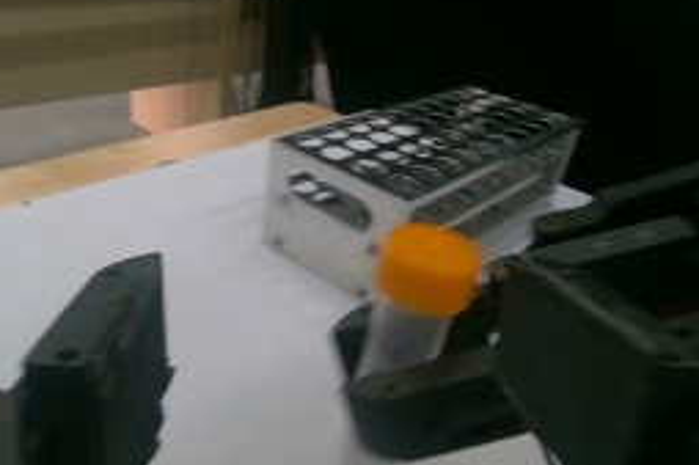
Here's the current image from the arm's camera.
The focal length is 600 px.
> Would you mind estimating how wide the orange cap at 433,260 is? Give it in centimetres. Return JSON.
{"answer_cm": 2.0}
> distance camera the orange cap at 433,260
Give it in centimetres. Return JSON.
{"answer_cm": 12.4}
